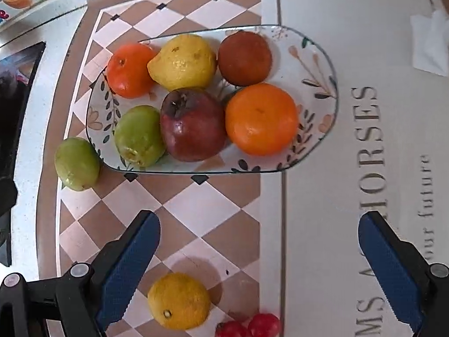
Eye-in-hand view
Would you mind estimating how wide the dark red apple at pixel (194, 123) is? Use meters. Probably around 0.054 m.
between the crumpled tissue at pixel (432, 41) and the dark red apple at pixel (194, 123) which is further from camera Looks like the crumpled tissue.
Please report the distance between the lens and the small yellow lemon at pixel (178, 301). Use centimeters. Estimated at 19.3 cm.
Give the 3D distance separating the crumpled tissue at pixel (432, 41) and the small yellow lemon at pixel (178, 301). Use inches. Roughly 15.1 in in a straight line.
